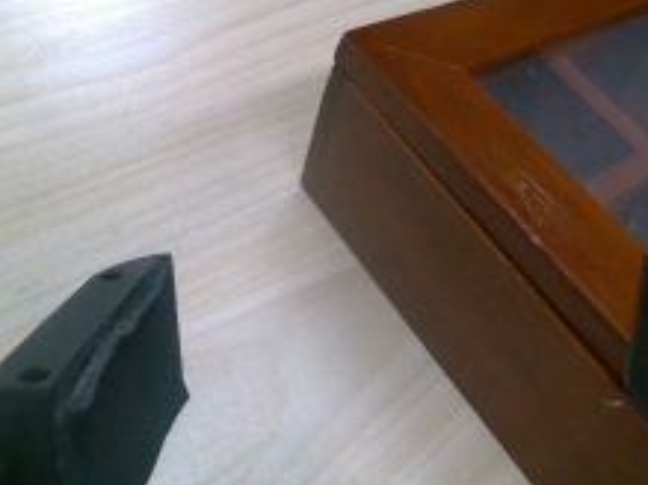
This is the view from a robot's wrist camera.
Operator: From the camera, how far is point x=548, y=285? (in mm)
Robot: 133 mm.
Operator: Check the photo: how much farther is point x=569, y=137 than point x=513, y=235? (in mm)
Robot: 33 mm.
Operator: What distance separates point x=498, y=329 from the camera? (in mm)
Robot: 159 mm.
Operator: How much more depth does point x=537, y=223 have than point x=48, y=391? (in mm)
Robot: 73 mm.
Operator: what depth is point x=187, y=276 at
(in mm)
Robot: 183 mm.
